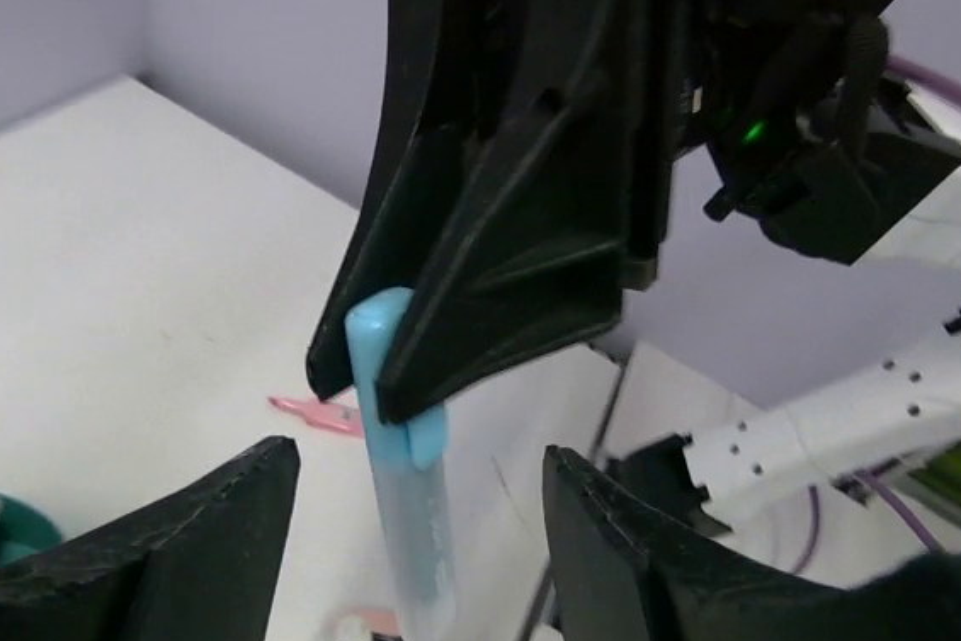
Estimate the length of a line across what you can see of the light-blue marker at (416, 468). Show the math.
Actual size ≈ 1.9 cm
Edges: (373, 477), (443, 464)
Size in pixels = √((443 − 373)² + (477 − 464)²) = 71 px
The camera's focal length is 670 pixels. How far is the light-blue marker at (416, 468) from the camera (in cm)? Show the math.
Distance = focal length × actual size / size in pixels = 670 × 1.9 / 71 = 17.9 cm
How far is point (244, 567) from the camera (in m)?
0.111
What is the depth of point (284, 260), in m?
0.711
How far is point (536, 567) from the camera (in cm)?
59.0
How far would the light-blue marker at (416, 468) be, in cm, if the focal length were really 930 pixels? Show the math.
Distance = focal length × actual size / size in pixels = 930 × 1.9 / 71 = 24.9 cm
